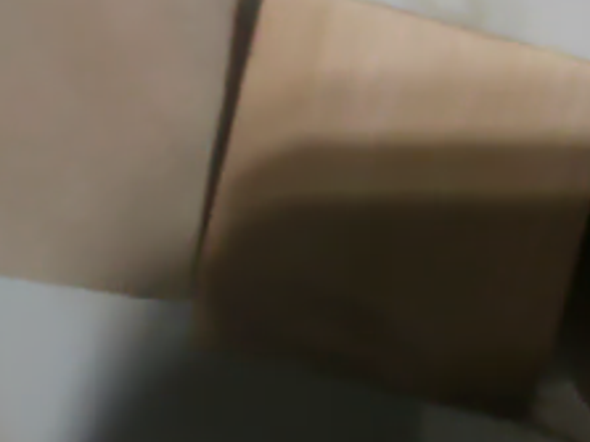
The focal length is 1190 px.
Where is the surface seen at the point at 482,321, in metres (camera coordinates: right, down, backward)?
(0.030, 0.016, -0.189)

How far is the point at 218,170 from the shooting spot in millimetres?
186

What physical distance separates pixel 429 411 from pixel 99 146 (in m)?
0.106

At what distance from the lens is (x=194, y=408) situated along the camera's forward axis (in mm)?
254

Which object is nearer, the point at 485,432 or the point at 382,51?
the point at 382,51

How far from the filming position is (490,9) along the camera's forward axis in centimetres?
23.8

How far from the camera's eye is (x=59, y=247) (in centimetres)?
18.5

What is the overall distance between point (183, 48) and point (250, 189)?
0.023 metres

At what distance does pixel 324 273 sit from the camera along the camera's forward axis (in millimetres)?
188

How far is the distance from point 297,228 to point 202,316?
2.0 centimetres

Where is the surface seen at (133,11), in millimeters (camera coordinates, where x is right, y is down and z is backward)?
(-24, -31, -179)

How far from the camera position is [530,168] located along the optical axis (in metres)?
0.185

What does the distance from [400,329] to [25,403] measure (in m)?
0.099

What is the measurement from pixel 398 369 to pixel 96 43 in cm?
6.8

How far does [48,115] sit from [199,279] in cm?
3.3

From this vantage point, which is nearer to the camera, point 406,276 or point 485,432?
point 406,276

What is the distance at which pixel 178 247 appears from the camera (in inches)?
7.31

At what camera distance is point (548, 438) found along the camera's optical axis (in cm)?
25.5

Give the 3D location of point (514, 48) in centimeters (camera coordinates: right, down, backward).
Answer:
(3.4, -2.7, -18.2)

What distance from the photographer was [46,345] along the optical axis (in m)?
0.252
